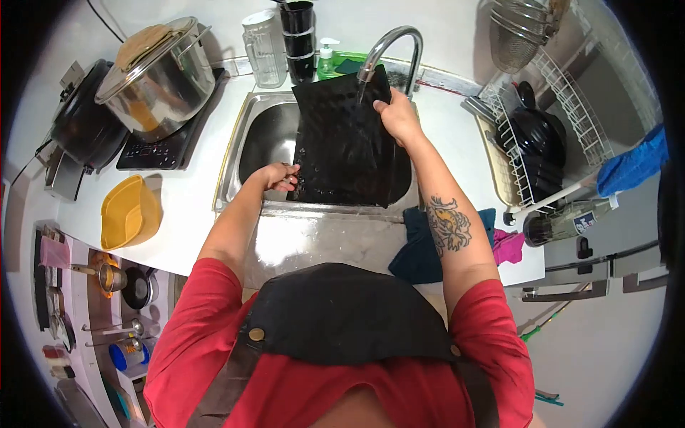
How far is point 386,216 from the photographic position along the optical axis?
43.5cm

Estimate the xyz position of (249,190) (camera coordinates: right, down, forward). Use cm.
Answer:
(-17.1, -4.6, 39.2)

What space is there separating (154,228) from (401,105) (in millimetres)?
561

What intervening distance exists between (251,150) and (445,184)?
510 millimetres

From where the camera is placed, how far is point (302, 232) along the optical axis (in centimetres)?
41.5

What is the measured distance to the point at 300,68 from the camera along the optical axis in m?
0.475

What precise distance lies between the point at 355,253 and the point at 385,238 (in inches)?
2.57

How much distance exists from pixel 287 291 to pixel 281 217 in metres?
0.200

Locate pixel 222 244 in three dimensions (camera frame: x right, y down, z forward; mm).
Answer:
(-177, 45, 298)

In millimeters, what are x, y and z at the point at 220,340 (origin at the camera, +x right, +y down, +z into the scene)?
(-111, 117, 158)

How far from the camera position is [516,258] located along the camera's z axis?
1.317 ft

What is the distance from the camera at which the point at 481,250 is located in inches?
9.70

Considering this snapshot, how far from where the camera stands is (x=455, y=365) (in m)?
0.148

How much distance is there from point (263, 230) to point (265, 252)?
0.043m

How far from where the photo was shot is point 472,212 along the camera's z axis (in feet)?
0.875

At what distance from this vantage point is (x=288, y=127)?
61.7cm

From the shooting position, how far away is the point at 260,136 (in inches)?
22.12
